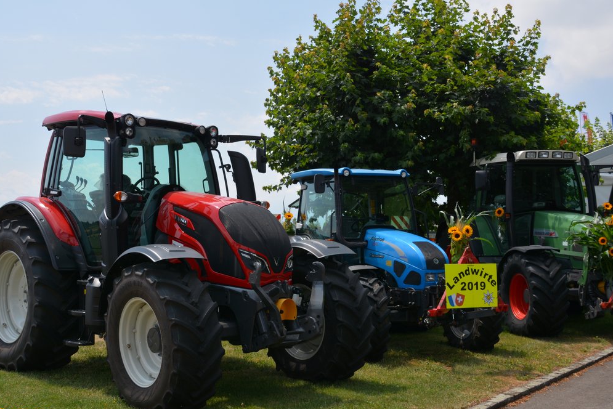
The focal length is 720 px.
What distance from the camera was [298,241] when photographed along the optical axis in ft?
26.9

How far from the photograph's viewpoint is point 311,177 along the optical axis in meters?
11.0

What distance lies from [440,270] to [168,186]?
3.98 metres

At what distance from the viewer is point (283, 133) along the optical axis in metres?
14.9

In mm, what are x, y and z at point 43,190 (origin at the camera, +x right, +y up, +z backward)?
(-3090, 163, -8420)

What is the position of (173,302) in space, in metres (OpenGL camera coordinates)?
(-1.12, -0.82, -6.00)

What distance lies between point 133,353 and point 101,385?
0.86 m

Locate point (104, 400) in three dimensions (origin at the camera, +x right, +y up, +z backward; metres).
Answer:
(-1.88, -1.82, -6.64)

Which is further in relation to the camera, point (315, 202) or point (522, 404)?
point (315, 202)

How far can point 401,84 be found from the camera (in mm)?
14565

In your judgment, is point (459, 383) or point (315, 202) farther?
point (315, 202)

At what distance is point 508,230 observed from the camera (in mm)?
12296

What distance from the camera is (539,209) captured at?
40.8 ft

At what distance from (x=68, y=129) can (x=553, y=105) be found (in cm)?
1164

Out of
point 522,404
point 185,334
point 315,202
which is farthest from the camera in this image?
point 315,202

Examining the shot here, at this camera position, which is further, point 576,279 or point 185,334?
point 576,279

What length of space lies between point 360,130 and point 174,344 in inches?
336

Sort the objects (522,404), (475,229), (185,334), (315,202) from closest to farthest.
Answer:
(185,334) < (522,404) < (315,202) < (475,229)

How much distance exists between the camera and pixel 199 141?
26.8 ft

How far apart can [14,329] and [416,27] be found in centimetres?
1116

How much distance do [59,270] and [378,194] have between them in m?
4.82

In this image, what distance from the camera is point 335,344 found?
7.38 metres

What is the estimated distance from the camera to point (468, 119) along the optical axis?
552 inches
